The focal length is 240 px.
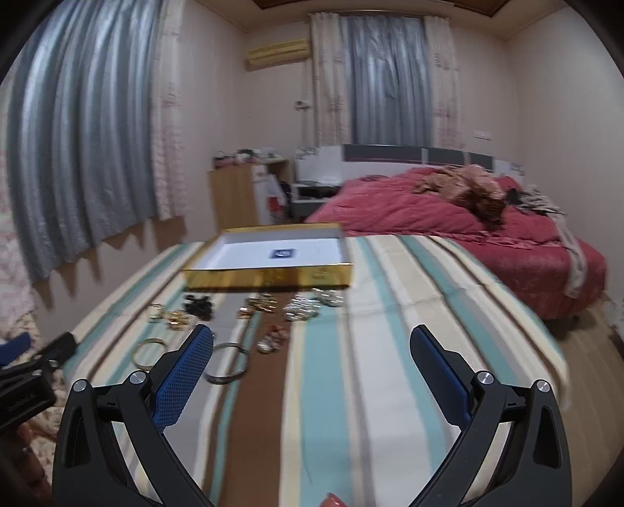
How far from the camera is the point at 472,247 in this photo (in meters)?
0.650

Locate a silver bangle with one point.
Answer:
(228, 364)

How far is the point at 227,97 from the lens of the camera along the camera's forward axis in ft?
5.726

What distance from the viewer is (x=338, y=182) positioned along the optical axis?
220.8 centimetres

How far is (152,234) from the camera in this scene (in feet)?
4.045

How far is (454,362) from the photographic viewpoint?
0.252 feet

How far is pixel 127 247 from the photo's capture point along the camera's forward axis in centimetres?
104.2

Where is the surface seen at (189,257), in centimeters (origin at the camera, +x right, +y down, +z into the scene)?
(-25.2, -0.9, 45.0)

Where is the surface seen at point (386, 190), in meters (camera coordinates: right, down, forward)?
(0.388, -0.370, 1.168)

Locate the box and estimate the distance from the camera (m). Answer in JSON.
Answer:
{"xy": [269, 275], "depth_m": 0.324}

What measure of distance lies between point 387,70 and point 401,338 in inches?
97.73

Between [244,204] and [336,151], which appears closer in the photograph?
[244,204]

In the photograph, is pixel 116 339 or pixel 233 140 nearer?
pixel 116 339

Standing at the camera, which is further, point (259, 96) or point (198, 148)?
point (259, 96)

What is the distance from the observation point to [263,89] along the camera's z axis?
200.8 centimetres

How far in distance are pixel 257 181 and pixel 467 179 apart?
1.454m

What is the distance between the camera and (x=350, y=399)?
6.69 inches

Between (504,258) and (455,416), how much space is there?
77.9 centimetres

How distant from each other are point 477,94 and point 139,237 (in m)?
3.080
